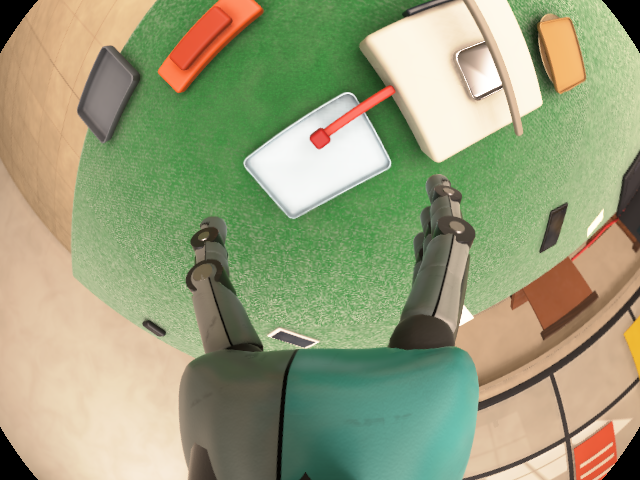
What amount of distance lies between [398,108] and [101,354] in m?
3.171

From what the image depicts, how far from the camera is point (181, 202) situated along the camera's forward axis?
0.309m

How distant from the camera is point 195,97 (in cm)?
20.9

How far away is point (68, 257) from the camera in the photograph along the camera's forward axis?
4.761 ft

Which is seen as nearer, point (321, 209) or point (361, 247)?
point (321, 209)

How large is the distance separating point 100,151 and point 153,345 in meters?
2.934

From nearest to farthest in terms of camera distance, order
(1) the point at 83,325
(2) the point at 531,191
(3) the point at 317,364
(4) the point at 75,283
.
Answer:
(3) the point at 317,364, (2) the point at 531,191, (1) the point at 83,325, (4) the point at 75,283

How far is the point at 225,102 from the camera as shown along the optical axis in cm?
21.8

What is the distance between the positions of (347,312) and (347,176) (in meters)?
0.337

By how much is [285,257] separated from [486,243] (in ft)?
1.302

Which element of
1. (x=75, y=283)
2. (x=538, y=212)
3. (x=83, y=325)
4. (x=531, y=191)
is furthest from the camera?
(x=75, y=283)

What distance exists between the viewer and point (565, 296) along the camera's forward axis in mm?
652

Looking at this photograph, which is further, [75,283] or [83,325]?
[75,283]

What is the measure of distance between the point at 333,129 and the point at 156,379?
318.1 cm

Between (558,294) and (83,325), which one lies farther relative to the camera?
(83,325)

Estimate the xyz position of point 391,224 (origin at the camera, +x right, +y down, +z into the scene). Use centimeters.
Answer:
(11.2, -2.4, 33.8)

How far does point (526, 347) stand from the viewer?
4.262 ft

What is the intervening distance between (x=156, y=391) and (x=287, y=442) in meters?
3.193

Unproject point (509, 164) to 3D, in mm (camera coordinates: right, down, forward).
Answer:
(305, -122, 254)

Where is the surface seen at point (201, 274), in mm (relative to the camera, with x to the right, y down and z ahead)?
(-48, 14, 81)

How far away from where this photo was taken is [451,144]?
20.2 cm

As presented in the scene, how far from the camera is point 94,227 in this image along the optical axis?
1.106 ft

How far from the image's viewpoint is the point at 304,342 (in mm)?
600
